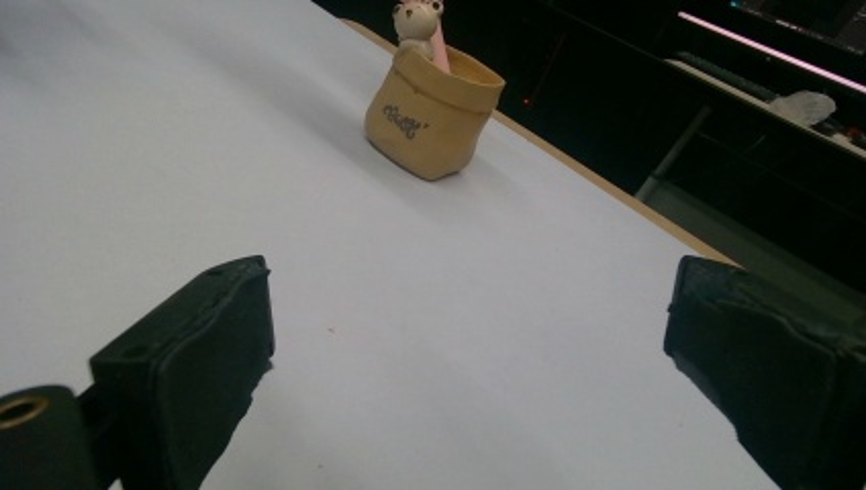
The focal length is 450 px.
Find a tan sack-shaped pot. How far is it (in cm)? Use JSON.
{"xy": [431, 107], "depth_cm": 29.3}
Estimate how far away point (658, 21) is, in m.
1.359
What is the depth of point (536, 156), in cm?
45.1
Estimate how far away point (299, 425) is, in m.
0.152
